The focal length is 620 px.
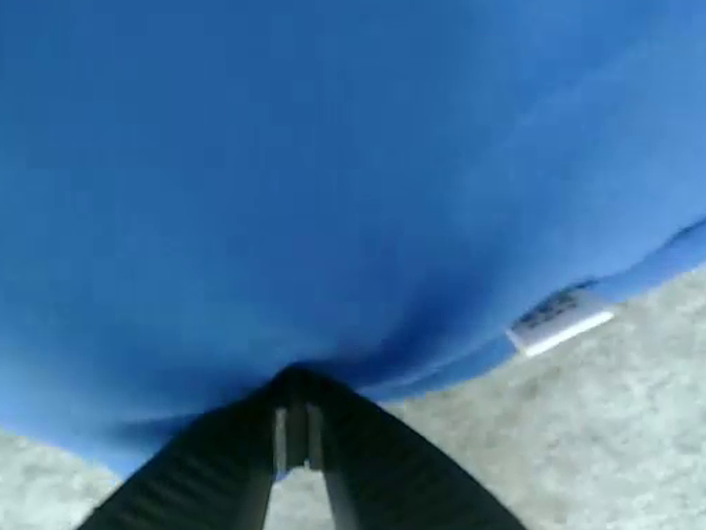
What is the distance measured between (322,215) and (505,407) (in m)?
0.067

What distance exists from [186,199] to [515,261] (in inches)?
2.40

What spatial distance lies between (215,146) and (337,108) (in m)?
0.020

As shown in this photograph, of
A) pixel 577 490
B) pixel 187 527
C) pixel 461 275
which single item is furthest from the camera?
pixel 577 490

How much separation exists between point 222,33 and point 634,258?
0.086 meters

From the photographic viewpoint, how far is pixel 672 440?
15.8 centimetres

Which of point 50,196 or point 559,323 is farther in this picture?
point 559,323

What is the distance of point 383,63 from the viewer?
0.094 m

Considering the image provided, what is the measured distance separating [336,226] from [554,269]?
0.044 meters

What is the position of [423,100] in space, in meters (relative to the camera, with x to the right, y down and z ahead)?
(0.011, -0.025, 0.098)

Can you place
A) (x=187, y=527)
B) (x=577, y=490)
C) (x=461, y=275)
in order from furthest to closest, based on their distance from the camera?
(x=577, y=490), (x=461, y=275), (x=187, y=527)

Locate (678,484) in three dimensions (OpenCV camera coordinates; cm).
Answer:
(8.8, 5.9, 17.0)

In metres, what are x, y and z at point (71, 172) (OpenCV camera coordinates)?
(-0.045, -0.015, 0.099)

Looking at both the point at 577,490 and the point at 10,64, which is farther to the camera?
the point at 577,490

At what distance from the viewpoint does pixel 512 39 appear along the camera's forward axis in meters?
0.094

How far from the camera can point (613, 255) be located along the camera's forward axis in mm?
122

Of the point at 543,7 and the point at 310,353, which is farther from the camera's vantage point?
the point at 310,353

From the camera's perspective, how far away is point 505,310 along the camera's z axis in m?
0.126

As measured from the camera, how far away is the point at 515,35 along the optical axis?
94mm

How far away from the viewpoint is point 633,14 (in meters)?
0.094

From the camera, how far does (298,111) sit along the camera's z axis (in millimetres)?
97

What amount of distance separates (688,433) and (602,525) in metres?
0.041

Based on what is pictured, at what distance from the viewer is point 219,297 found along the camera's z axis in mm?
116
